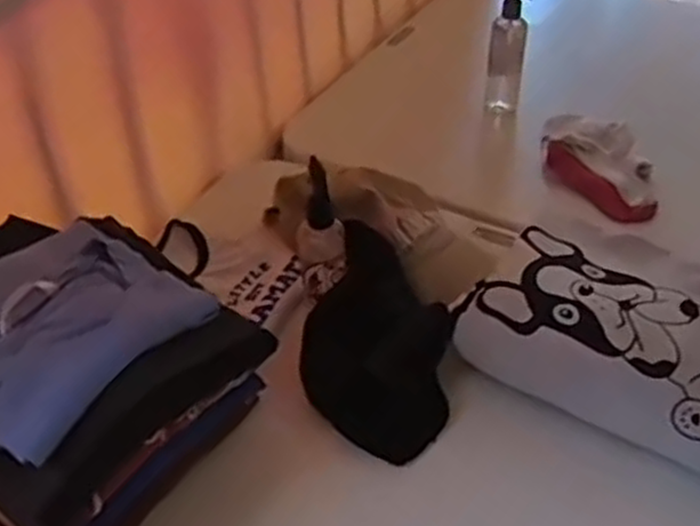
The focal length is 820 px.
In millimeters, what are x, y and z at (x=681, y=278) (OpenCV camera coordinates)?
(331, 15, 809)

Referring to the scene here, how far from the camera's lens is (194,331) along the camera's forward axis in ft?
2.138

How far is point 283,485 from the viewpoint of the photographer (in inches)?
32.00

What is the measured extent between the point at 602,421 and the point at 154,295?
410mm

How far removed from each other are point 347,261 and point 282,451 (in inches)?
7.66

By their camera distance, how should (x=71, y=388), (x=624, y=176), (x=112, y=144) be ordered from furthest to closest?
(x=624, y=176) → (x=112, y=144) → (x=71, y=388)

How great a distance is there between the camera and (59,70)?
30.88 inches

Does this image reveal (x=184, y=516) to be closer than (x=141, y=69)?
Yes

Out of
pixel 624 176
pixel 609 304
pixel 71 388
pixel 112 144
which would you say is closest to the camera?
pixel 71 388

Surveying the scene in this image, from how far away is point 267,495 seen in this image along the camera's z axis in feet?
2.667

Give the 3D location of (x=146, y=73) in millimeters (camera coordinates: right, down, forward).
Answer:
(-225, -210, 899)

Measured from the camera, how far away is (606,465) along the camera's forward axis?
0.743 meters

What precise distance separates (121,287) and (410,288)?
0.297m

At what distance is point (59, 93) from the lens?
2.619 ft

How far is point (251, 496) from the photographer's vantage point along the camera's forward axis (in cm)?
81.0

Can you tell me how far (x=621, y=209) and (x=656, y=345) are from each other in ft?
1.017

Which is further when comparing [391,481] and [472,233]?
[472,233]

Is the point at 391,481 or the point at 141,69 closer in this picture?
the point at 391,481

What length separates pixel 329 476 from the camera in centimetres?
80.9

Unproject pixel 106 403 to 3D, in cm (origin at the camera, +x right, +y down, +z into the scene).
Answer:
(-17.7, 10.1, 60.5)

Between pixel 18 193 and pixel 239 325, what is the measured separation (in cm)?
27.6

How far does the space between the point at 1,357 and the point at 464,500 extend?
44.0cm

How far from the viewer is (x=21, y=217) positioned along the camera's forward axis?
31.28 inches
